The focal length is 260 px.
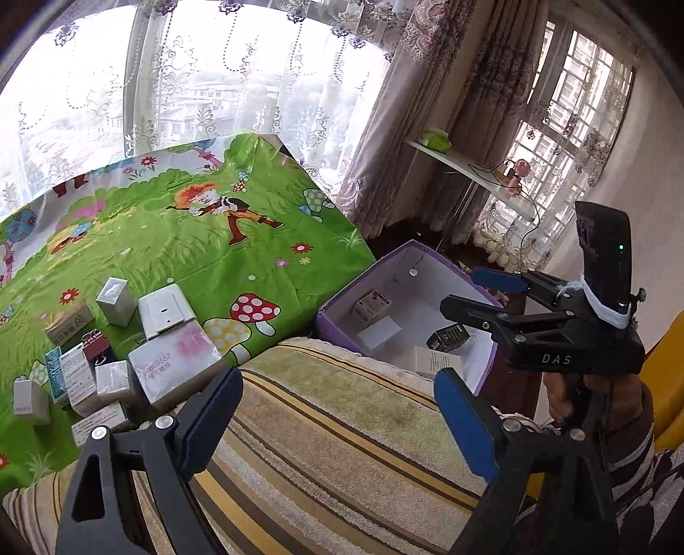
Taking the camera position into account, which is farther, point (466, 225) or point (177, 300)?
point (466, 225)

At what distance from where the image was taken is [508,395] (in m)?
1.016

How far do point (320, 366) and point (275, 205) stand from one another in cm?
37.4

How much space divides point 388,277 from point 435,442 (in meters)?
0.434

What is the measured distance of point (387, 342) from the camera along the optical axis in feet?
1.466

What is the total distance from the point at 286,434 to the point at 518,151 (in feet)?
6.575

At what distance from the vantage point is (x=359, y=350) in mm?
314

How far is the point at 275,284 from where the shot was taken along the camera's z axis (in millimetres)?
360

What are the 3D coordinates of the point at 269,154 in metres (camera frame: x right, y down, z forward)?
(-0.144, -0.303, 0.495)

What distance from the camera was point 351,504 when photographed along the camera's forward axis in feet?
0.368

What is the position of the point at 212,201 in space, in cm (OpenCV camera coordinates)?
(-25.5, -19.3, 47.3)

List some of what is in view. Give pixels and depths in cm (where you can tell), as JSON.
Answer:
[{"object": "small boxes", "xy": [115, 381]}, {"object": "green cloth", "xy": [240, 256], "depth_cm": 38.0}, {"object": "striped cushion", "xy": [342, 427], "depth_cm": 16.0}]

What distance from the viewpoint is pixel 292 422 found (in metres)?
0.164

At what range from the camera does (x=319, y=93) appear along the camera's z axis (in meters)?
0.780

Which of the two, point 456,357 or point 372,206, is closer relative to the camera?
point 456,357

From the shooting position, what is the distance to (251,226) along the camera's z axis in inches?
17.28

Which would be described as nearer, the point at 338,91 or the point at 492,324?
the point at 492,324

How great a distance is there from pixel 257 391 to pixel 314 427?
6.1 cm
